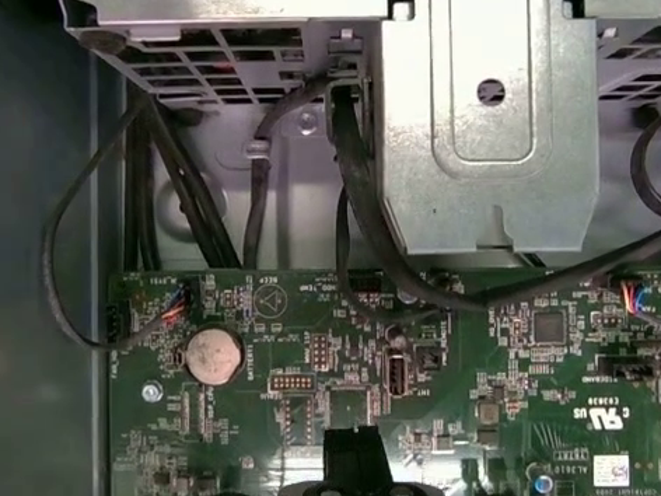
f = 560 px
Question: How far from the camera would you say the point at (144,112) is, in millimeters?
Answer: roughly 202 millimeters

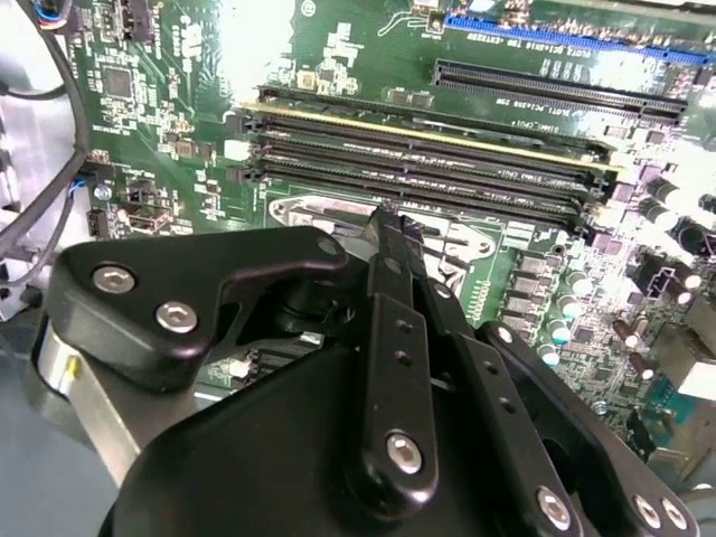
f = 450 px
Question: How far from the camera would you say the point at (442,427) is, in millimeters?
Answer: roughly 80 millimeters

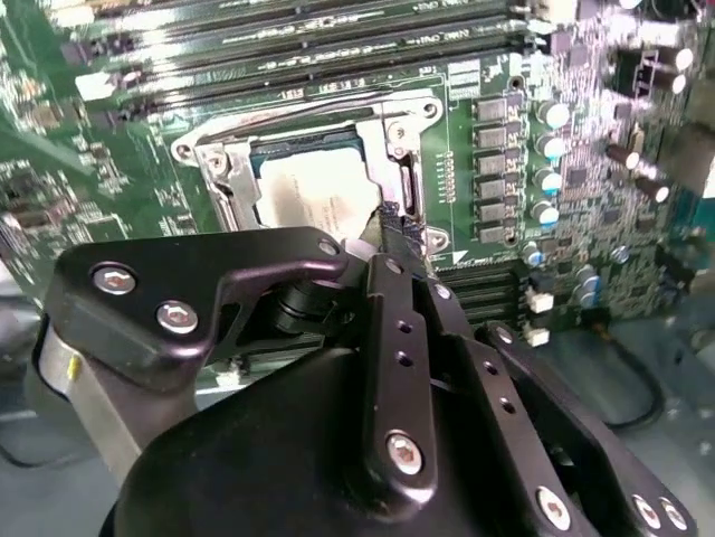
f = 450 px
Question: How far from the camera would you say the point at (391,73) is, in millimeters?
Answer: roughly 155 millimeters

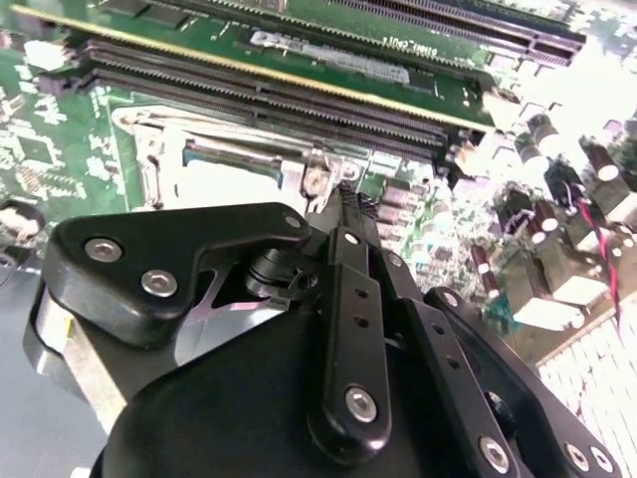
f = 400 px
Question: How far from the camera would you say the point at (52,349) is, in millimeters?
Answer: roughly 78 millimeters

